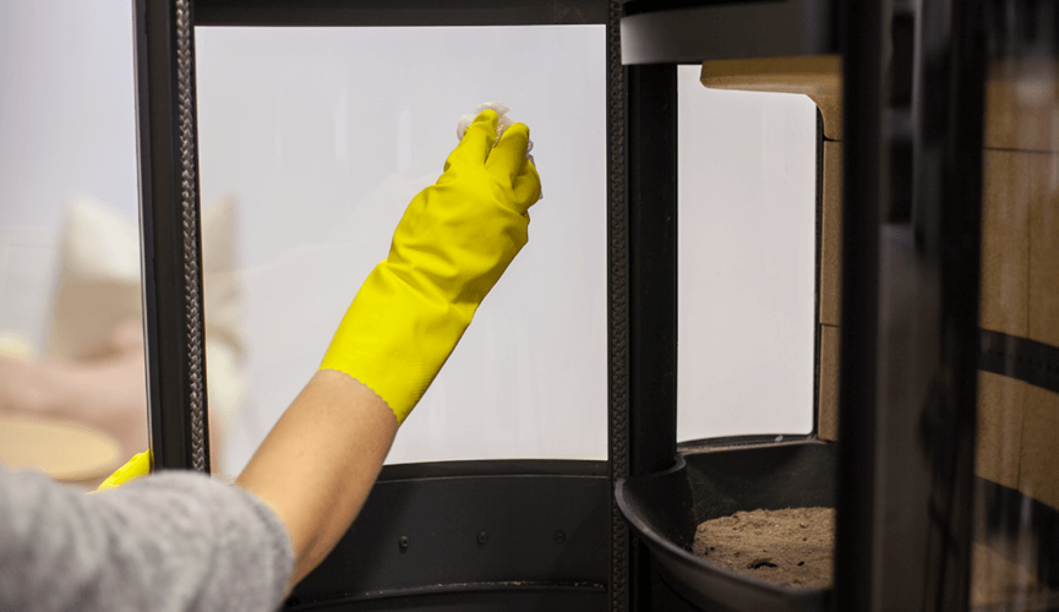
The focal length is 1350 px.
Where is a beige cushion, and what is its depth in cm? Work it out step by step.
Pixel: (119, 293)
Edge pixels: (60, 246), (244, 342)
Apparent size = √((244 - 60)² + (342 - 246)²) = 208 px
Real size ≈ 43.0 cm
Distance = focal length × real size / apparent size = 1350 × 43.0 / 208 = 279.1 cm
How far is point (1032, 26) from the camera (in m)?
1.97
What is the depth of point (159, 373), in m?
2.64
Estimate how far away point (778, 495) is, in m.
2.91
